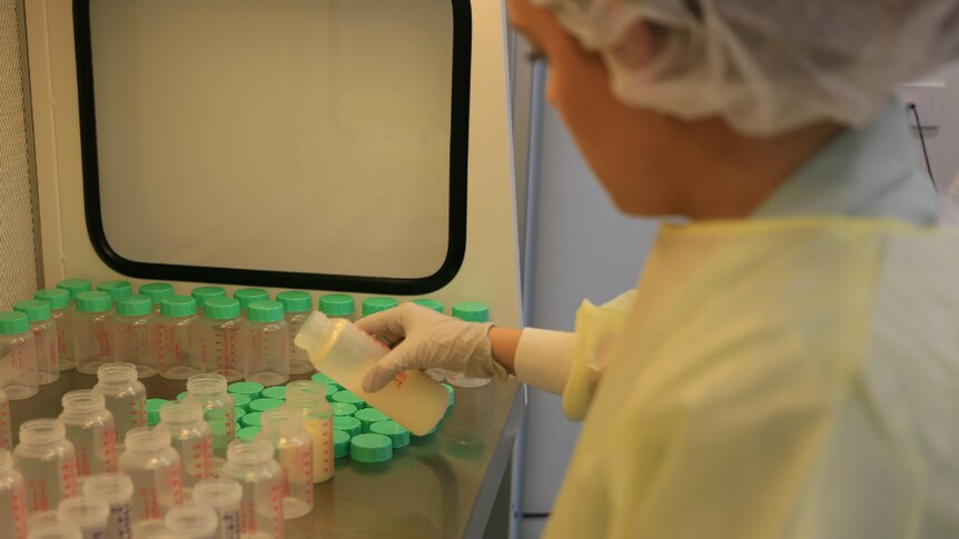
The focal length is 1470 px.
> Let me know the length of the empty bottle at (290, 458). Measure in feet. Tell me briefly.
around 0.3 feet
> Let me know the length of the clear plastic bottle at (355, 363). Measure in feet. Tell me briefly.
around 0.5 feet
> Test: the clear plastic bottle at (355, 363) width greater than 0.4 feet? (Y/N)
N
